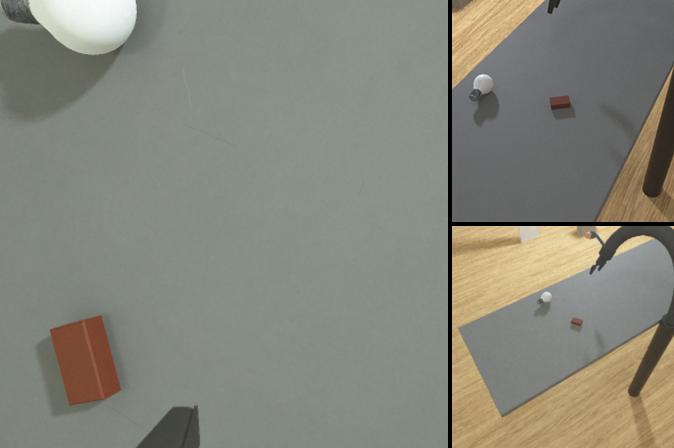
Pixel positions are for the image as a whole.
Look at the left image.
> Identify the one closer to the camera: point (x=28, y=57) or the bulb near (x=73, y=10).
bulb near (x=73, y=10)
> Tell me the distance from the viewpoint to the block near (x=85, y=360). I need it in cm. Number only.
35.7
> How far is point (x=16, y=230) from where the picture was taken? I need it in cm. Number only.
40.0
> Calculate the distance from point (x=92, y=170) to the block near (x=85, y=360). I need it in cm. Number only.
12.1
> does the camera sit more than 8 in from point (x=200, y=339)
yes
